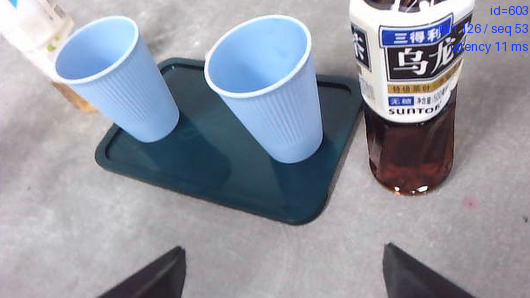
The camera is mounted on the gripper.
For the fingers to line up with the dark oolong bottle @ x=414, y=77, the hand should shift 7cm right.
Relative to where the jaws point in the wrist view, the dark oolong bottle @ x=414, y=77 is 4cm up.
